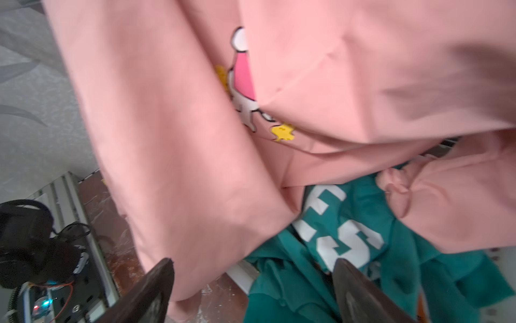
finger alignment to the pink jacket located at (348, 82) = 0.05 metres to the right, 0.08 metres up
the pink jacket located at (348, 82) z distance from camera = 0.10 metres
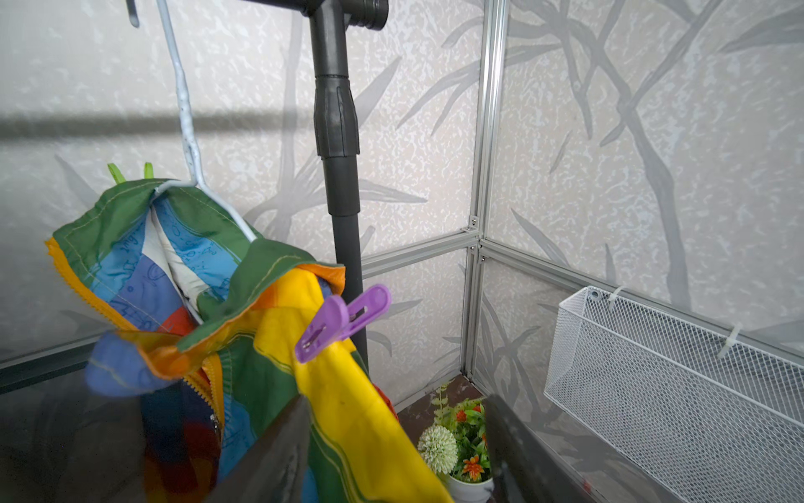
finger alignment to the glossy purple clothespin = 0.01 metres to the left, 0.02 metres up
the glossy purple clothespin z distance from camera = 0.11 metres
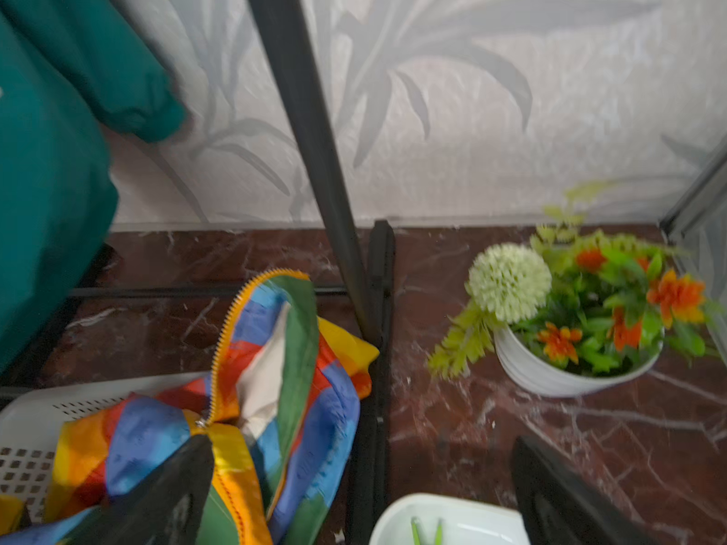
finger alignment to the teal jacket = 0.28 metres to the left, 0.12 metres up
the teal jacket z distance from camera = 0.27 metres
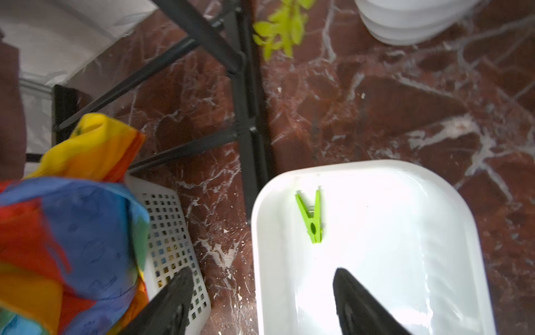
the green clothespin z distance from camera = 0.21 metres
